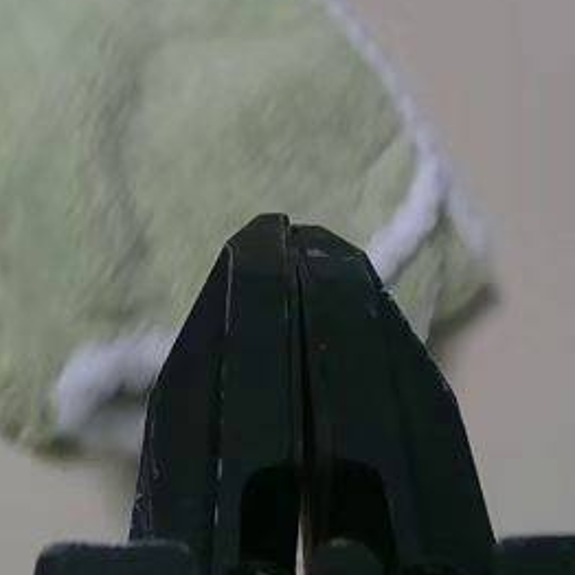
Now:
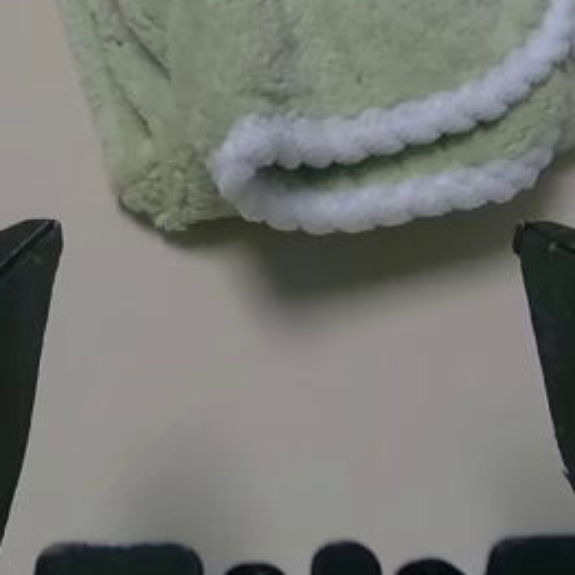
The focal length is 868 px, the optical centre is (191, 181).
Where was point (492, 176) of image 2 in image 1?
hidden
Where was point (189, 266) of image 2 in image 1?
[57, 481]
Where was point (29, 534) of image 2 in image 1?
out of view
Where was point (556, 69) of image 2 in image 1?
[424, 243]
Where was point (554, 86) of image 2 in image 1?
[424, 262]
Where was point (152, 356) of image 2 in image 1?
out of view
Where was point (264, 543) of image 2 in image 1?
out of view
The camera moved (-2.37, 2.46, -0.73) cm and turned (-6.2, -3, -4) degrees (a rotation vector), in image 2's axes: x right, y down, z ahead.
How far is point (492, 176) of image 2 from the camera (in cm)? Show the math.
Match in image 1: hidden, so can't triangulate
Depth ≈ 19.9 cm
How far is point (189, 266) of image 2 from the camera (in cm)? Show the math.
Match in image 1: (57, 481)
Lens distortion: small
Without the rotation = (57, 481) rotated by (6.2, 3, 4) degrees = (90, 370)
Shift in y = 370 - 266 = 104 px
Pixels from centre = 370 - 181 = 189 px
Depth = (focal length × move down - pixels from centre × move ahead) / shift = (868 × 2.46 - 189 × (-0.73)) / 104 = (2135.28 - (-137.97)) / 104 = 2273.25 / 104 = 21.9 cm
